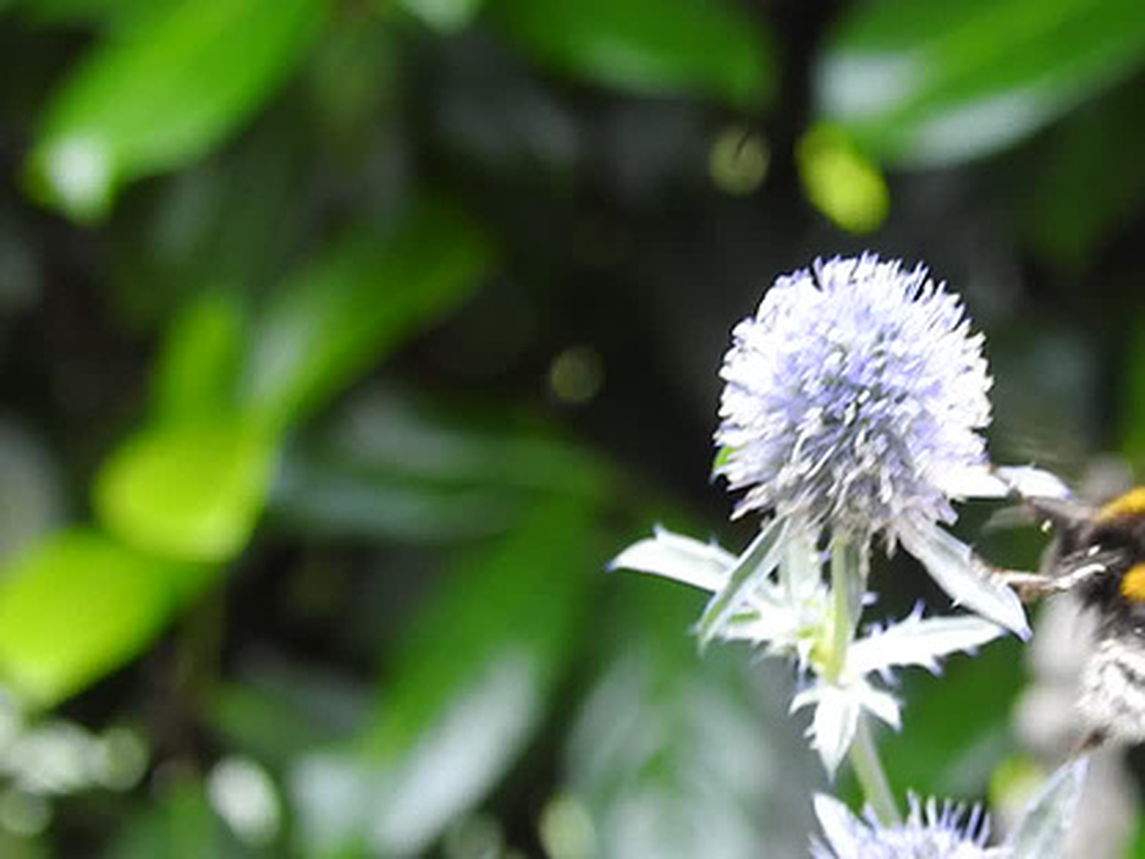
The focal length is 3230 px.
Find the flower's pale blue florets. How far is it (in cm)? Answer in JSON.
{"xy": [854, 400], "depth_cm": 22.6}
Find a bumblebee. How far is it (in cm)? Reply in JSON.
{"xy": [1129, 607], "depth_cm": 26.5}
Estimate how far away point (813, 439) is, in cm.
22.3
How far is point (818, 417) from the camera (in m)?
0.23
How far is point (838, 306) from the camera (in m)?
0.23
